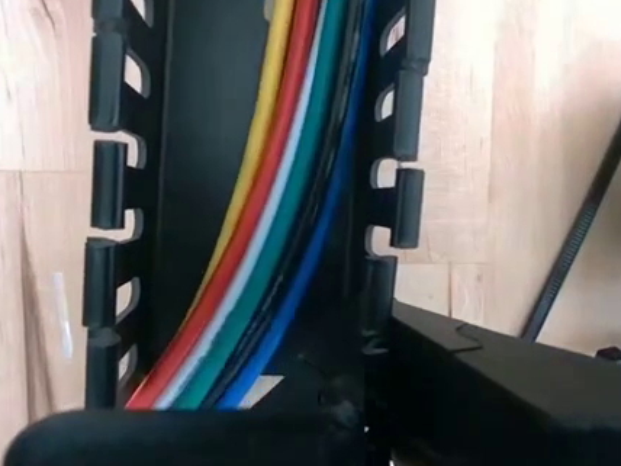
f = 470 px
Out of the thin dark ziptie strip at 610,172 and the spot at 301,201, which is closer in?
Closer: the spot at 301,201
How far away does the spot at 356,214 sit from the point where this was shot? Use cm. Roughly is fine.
Around 10 cm.
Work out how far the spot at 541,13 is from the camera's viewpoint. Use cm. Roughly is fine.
Around 12 cm.
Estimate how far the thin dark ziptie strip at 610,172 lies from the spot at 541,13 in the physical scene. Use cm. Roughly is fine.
Around 5 cm.
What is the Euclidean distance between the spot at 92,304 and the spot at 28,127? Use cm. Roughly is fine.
~5 cm
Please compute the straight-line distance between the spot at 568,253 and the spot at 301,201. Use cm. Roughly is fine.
I'd say 8 cm.
